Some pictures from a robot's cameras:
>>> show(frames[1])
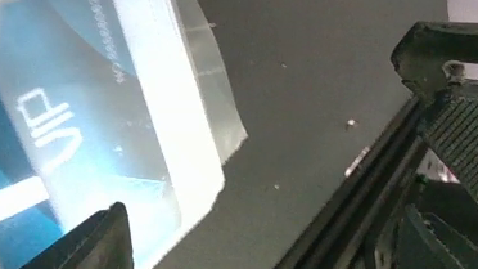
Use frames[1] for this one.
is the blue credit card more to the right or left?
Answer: left
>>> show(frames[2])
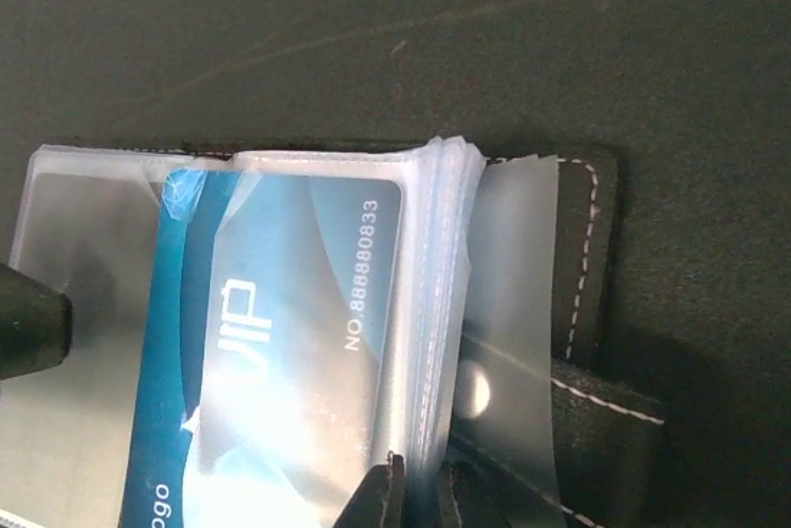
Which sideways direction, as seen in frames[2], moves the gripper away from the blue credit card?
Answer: right
